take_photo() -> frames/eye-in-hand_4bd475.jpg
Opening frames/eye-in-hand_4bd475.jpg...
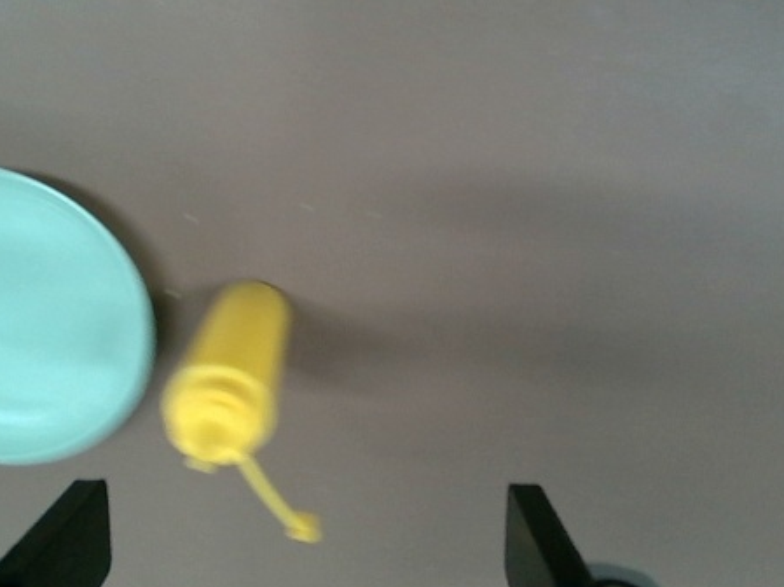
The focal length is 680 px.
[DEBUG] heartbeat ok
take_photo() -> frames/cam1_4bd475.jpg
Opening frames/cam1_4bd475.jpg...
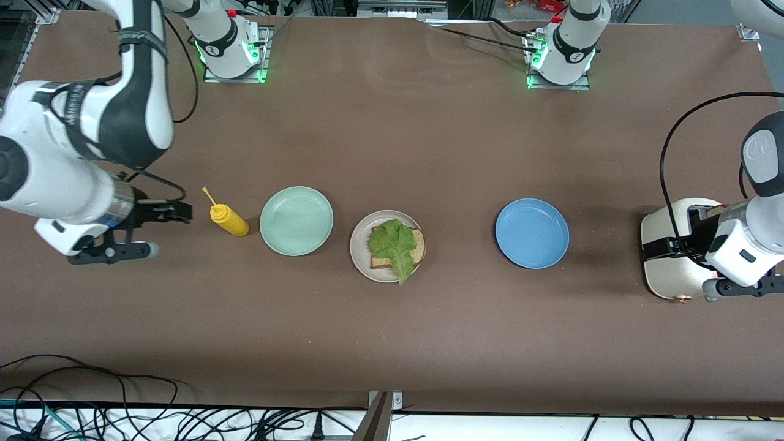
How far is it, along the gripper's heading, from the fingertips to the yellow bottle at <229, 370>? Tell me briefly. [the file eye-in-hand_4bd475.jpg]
About 5.9 in.
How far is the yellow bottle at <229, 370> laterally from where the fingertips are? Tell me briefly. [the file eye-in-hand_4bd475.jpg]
1.9 in to the left.
